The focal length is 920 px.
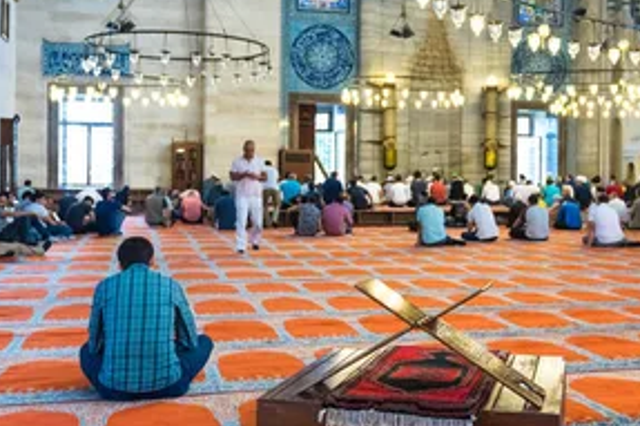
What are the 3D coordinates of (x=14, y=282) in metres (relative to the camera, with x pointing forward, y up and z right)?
(6.27, -0.44, -1.96)

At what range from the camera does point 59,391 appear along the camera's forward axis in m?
3.32

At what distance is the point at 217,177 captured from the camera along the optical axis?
14279mm

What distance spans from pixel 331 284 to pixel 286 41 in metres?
9.76

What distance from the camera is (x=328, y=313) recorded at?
16.1ft

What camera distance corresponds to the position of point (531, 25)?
52.1ft

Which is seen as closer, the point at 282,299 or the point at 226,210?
the point at 282,299

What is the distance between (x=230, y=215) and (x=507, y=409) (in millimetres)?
8786

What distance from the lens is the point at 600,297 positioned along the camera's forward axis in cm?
545

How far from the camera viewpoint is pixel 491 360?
2569mm

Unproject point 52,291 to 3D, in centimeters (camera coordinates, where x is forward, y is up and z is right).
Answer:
(586, -47, -161)

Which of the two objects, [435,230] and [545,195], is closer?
[435,230]

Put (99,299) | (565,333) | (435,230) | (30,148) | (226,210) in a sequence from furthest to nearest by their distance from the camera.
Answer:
(30,148)
(226,210)
(435,230)
(565,333)
(99,299)

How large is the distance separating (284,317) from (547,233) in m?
5.61

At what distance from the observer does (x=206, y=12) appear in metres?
14.6

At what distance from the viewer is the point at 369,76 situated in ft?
50.2

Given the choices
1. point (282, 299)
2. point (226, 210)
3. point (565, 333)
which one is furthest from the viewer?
point (226, 210)

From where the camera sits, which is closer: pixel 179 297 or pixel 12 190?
pixel 179 297

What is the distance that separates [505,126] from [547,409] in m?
13.8

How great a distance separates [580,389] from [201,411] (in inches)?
51.7

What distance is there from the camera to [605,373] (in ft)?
11.3

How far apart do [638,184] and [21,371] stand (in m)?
11.5

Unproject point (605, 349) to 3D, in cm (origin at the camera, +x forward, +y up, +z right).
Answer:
(390, -60, 124)
